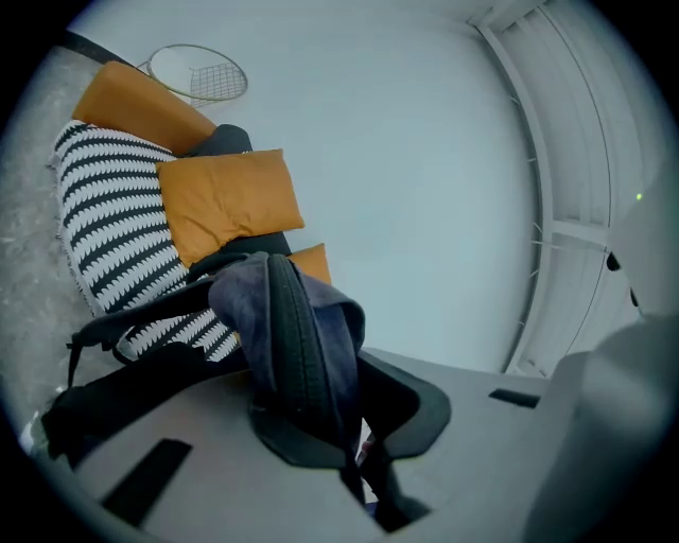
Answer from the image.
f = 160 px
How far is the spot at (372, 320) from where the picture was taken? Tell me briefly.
The estimated depth of the spot at (372, 320) from the camera is 1006 mm.
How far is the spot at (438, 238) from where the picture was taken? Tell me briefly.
The estimated depth of the spot at (438, 238) from the camera is 885 mm.
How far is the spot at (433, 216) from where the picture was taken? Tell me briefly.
The estimated depth of the spot at (433, 216) from the camera is 843 mm.
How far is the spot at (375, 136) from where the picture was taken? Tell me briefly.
The estimated depth of the spot at (375, 136) from the camera is 681 mm.
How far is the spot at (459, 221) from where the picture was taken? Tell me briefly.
The estimated depth of the spot at (459, 221) from the camera is 866 mm.
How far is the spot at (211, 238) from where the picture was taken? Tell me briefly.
The estimated depth of the spot at (211, 238) from the camera is 453 mm.
